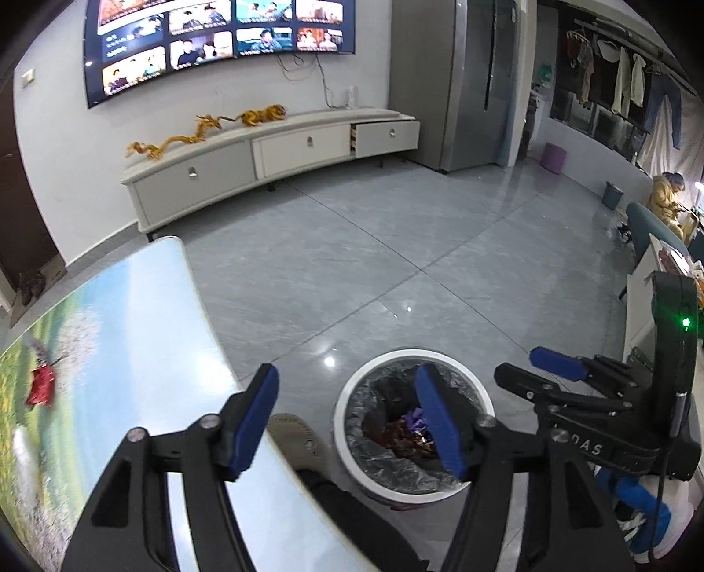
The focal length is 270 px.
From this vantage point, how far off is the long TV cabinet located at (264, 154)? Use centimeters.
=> 116.3
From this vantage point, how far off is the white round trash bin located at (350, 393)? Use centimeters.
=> 38.0
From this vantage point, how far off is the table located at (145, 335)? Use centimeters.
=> 20.8
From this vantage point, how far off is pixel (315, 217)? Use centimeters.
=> 122.6
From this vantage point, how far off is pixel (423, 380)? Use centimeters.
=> 10.4
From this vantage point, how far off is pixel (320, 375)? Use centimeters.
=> 68.3
